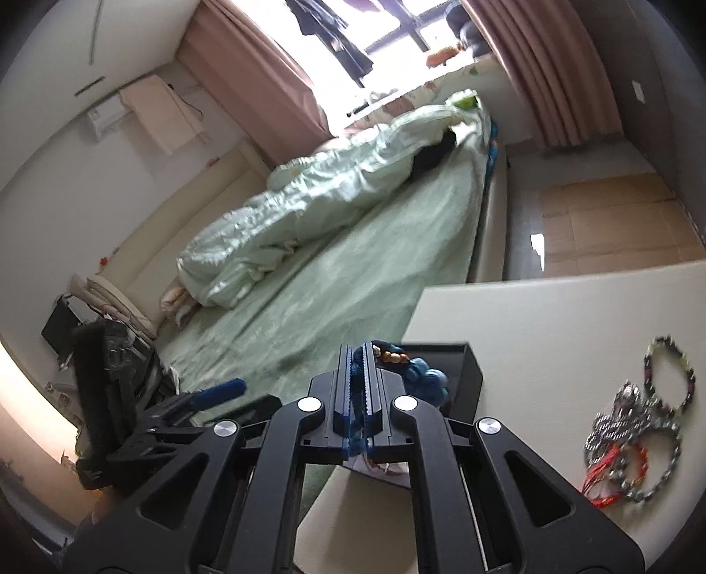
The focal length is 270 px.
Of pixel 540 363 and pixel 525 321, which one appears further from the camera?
pixel 525 321

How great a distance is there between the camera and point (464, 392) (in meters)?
0.176

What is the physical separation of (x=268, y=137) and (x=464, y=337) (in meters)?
2.383

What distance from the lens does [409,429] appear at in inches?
2.87

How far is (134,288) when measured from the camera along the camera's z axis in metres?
1.535

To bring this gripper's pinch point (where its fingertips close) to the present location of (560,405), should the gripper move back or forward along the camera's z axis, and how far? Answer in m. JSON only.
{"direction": "forward", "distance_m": 0.022}

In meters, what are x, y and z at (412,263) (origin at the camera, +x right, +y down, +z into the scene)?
(0.092, -0.031, 0.417)

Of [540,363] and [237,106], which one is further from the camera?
[237,106]

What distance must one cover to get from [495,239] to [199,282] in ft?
4.113

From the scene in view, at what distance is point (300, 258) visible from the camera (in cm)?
76.2

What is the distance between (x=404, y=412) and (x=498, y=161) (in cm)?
123.0

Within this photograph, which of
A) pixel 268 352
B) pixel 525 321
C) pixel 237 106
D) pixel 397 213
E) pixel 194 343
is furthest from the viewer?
pixel 237 106

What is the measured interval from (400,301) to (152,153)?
2.528 metres

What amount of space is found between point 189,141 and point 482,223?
235.4 centimetres

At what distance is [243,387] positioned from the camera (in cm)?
27.9

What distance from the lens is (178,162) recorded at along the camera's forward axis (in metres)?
1.862

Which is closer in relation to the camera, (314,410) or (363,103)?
(314,410)

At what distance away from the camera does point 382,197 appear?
2.228 feet

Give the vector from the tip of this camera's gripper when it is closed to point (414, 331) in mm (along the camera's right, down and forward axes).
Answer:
(71, 20, 184)

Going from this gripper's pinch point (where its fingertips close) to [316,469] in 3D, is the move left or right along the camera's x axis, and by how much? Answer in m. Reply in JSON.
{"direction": "left", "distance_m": 0.041}

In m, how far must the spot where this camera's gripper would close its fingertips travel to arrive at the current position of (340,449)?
0.063

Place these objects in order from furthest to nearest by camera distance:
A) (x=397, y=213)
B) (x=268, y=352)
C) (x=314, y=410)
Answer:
(x=397, y=213), (x=268, y=352), (x=314, y=410)

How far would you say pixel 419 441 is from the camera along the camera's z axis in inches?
2.49

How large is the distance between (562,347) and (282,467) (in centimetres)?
24.0

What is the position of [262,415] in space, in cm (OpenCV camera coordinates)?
(-5.7, 8.2, 14.7)

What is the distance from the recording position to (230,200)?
2.144m

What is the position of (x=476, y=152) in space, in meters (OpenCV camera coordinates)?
(0.378, -0.401, 0.705)
